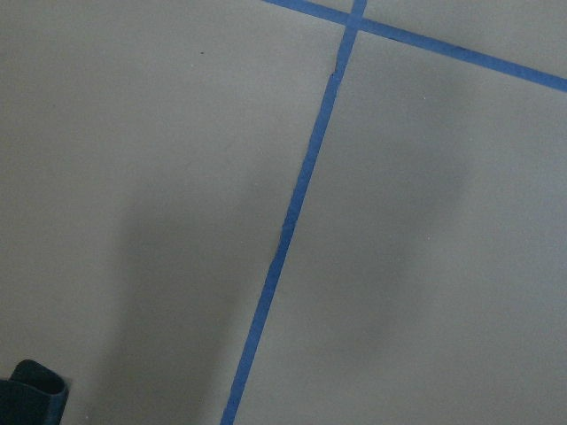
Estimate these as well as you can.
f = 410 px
1. the camera and the point at [197, 280] less than 0.18 m apart? True or false?
False.
2. How far is the point at [93, 21] away from the point at [197, 280]?
About 0.230 m.
3. What distance is the point at [93, 21] from the camera at?
About 0.338 m.
4. Depth of the point at [322, 157] from the viewer?
About 0.333 m.
5. How far does the point at [151, 277] lie from the point of view of this shot?
About 0.335 m.
6. How far back from the lens is the point at [394, 218]?
About 0.332 m.
7. How far back from the lens is the point at [212, 215]?
About 0.334 m.
